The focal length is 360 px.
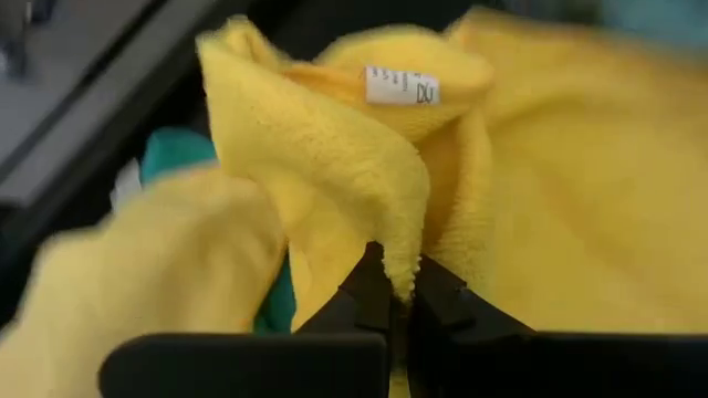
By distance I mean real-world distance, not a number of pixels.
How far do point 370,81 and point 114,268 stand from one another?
13.9cm

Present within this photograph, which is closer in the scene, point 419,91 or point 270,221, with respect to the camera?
point 419,91

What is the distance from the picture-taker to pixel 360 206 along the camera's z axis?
0.326 feet

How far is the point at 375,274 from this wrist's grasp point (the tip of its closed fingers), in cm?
2.9

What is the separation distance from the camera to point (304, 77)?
4.64 inches

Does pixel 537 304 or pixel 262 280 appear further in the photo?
pixel 262 280

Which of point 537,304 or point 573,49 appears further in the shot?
point 573,49

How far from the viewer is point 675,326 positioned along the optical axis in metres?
0.129

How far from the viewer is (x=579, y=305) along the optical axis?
0.135 metres

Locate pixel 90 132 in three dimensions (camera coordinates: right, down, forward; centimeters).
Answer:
(-15.2, -4.0, 20.2)

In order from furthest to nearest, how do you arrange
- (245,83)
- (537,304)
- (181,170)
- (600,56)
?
(181,170) > (600,56) > (537,304) > (245,83)

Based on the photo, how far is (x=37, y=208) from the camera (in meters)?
0.208

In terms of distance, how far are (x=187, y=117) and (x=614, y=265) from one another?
224mm

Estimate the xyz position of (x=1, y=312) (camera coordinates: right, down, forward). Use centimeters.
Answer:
(-20.9, 6.4, 20.9)

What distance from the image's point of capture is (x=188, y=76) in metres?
0.208

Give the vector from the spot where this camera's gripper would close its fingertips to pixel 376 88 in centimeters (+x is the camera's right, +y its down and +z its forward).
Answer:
(-0.4, -5.4, 0.0)

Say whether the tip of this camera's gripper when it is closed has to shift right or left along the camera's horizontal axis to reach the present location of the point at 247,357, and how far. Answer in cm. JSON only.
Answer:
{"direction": "left", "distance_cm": 2.1}

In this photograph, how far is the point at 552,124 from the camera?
15.9 centimetres

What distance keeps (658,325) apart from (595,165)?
66 mm

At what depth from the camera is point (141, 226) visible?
0.168 meters

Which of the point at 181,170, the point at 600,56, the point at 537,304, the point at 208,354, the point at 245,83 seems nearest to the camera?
the point at 208,354

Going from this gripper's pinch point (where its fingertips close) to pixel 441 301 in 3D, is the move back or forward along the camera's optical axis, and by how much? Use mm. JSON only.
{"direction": "back", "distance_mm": 41}

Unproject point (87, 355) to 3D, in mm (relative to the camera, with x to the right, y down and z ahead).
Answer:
(-114, 65, 150)

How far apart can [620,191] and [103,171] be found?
0.880 ft

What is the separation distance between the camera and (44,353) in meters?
0.152

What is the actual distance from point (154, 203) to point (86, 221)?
71 mm
